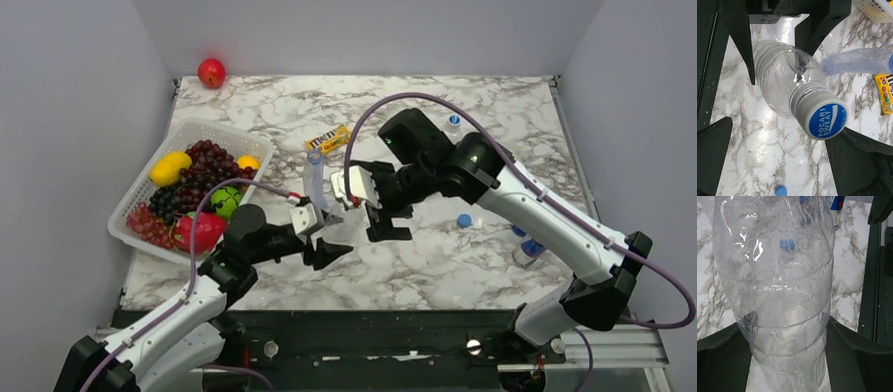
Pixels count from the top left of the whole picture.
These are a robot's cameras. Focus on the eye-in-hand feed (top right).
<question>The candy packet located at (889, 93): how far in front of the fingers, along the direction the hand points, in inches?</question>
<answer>8.3 inches</answer>
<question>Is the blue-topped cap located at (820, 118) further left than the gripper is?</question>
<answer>no</answer>
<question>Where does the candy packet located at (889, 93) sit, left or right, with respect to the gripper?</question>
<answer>right</answer>
